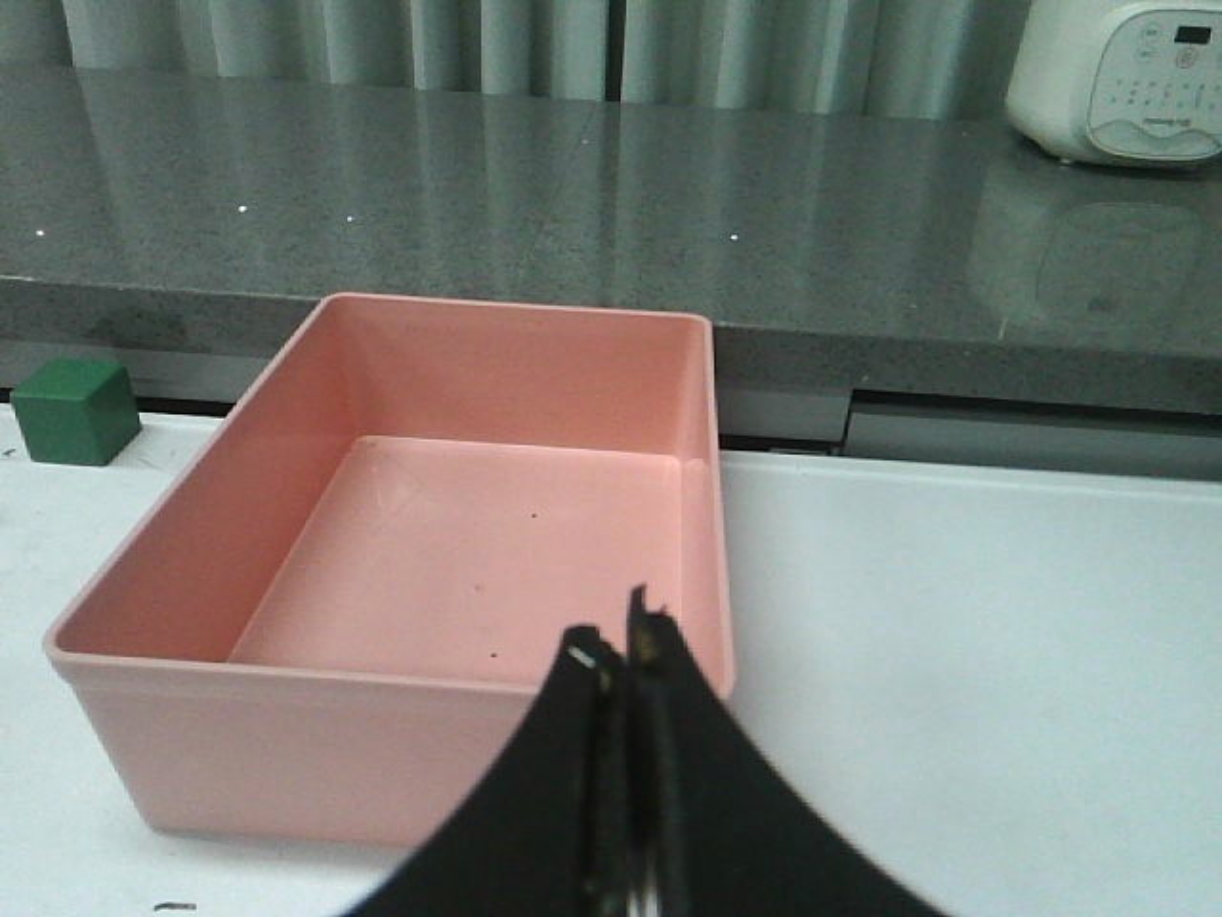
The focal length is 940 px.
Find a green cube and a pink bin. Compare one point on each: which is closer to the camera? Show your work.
Green cube: pixel (73, 409), depth ≈ 57.4 cm
Pink bin: pixel (316, 640), depth ≈ 46.7 cm
Comparison: 46.7 < 57.4
Closer: pink bin
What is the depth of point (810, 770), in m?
0.416
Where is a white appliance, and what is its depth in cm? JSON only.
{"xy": [1117, 81], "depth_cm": 85.0}
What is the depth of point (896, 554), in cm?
54.8
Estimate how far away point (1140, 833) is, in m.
0.396
